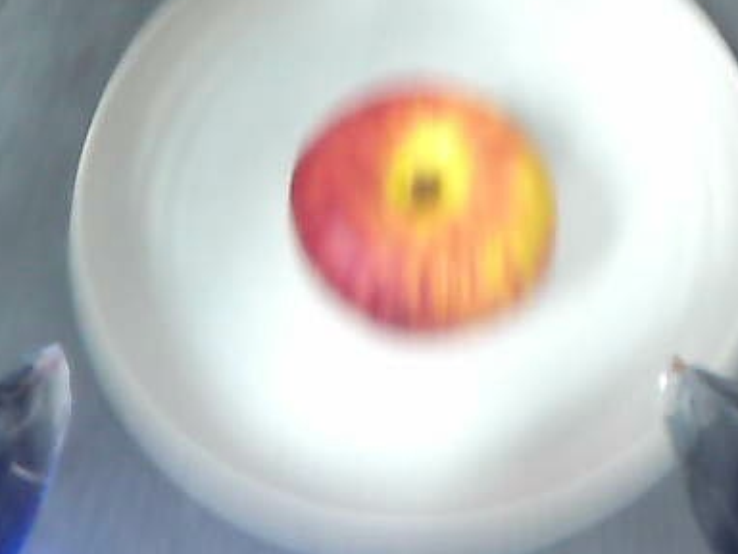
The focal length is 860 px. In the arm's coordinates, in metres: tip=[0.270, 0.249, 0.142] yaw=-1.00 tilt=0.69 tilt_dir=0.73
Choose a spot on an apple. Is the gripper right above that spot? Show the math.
Apple: at (421, 191)
Going straight down, the gripper lands at: (422, 430)
Error right in the picture ≈ 0.005 m
Error up in the picture ≈ 0.050 m
Picture right, in the arm's axes = (cos(yaw), sin(yaw)) = (cos(-1.00), sin(-1.00)) = (0.540, -0.841)
Picture up, in the arm's axes = (-sin(yaw), cos(yaw)) = (0.841, 0.540)
Move = error right · picture right + error up · picture up = 0.005 · (0.540, -0.841) + 0.050 · (0.841, 0.540) = (0.045, 0.023) m
New position = tip + move = (0.270, 0.249) + (0.045, 0.023) = (0.315, 0.272) m
Distance to move = √(0.045² + 0.023²) = 0.051 m
Lined up (within 0.02 m)? 0.051 ≥ 0.02, so no
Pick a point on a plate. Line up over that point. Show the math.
Plate: at (352, 441)
Going straight down, the gripper lands at: (422, 430)
Error right in the picture ≈ -0.021 m
Error up in the picture ≈ -0.003 m
Picture right, in the arm's axes = (cos(yaw), sin(yaw)) = (cos(-1.00), sin(-1.00)) = (0.540, -0.841)
Picture up, in the arm's axes = (-sin(yaw), cos(yaw)) = (0.841, 0.540)
Move = error right · picture right + error up · picture up = -0.021 · (0.540, -0.841) + (-0.003) · (0.841, 0.540) = (-0.014, 0.016) m
New position = tip + move = (0.270, 0.249) + (-0.014, 0.016) = (0.256, 0.265) m
Distance to move = √((-0.014)² + 0.016²) = 0.021 m
Lined up before moving (within 0.02 m)? 0.021 ≥ 0.02, so no
